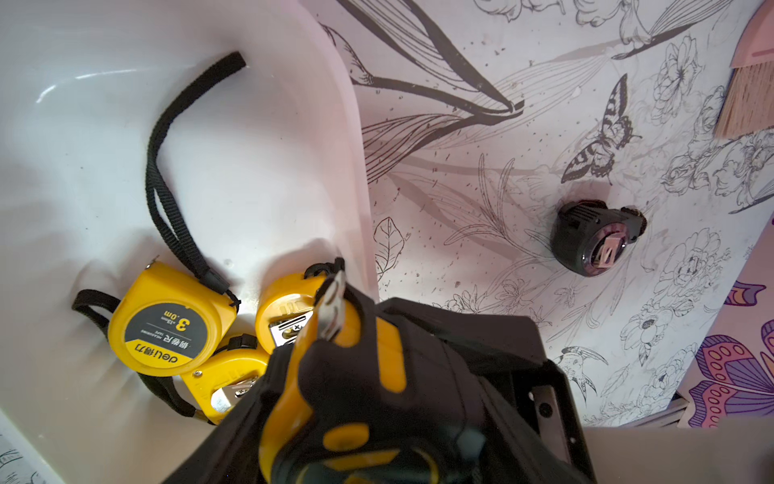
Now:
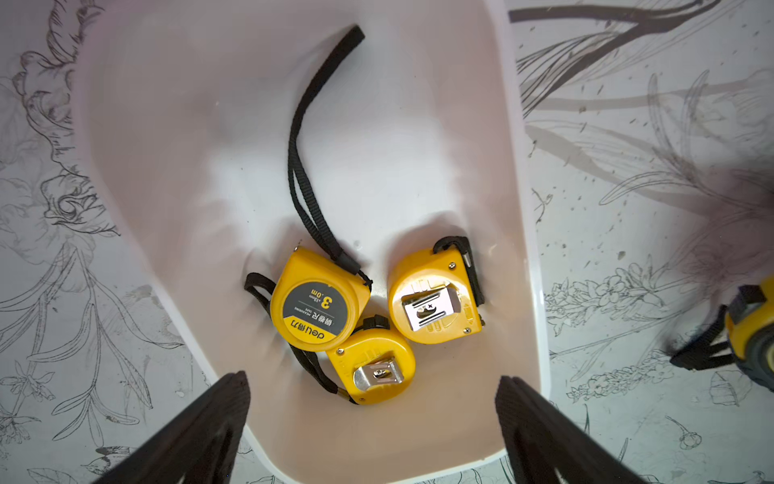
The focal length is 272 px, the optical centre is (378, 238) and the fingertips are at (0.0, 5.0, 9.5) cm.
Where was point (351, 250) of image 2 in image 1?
[220, 268]
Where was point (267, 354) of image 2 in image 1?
[102, 381]
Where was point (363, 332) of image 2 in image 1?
[226, 353]
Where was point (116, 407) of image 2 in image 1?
out of view
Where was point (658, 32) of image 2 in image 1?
[486, 124]
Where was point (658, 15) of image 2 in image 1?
[486, 112]
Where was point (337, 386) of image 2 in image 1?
[195, 409]
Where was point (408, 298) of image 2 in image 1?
[275, 319]
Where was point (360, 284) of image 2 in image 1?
[225, 304]
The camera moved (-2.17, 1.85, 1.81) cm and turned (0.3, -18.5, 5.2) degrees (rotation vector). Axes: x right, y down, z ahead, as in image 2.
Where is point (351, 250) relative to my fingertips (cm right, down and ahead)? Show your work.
Same point in image 1: (220, 268)
Lens distortion: small
Without the rotation = (220, 268) rotated by (-0.3, 18.5, -5.2) degrees = (325, 275)
Disparity in x = 325 - 351 = -26 px
Pixels from centre = 325 - 378 = -53 px
Depth = (focal length * move right - pixels from centre * move ahead) / disparity = (272 * (-2.17) - (-53) * 1.81) / (-26) = (-590.24 - (-95.93)) / (-26) = -494.31 / (-26) = 19.0 cm
Right of the camera = (x - centre x) * depth / focal length = (351 - 378) * 19.0 / 272 = -1.9 cm
Down from the camera = (y - centre y) * depth / focal length = (250 - 238) * 19.0 / 272 = 0.8 cm
Offset = (right, down, depth) - fingertips = (-1.9, 0.8, 19.0) - (0.0, 5.0, 9.5) = (-1.9, -4.2, 9.5) cm
Between the fingers? no
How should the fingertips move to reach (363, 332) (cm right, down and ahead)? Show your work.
Same point in image 1: (226, 353)
Lens distortion: small
Without the rotation = (226, 353) rotated by (-0.3, 18.5, -5.2) degrees = (336, 350)
Disparity in x = 336 - 363 = -27 px
Pixels from centre = 336 - 378 = -42 px
Depth = (focal length * move right - pixels from centre * move ahead) / disparity = (272 * (-2.17) - (-42) * 1.81) / (-27) = (-590.24 - (-76.02)) / (-27) = -514.22 / (-27) = 19.0 cm
Right of the camera: about -1.0 cm
Down from the camera: about 6.2 cm
Offset = (right, down, depth) - fingertips = (-1.0, 6.2, 19.0) - (0.0, 5.0, 9.5) = (-1.0, 1.2, 9.5) cm
Between the fingers? no
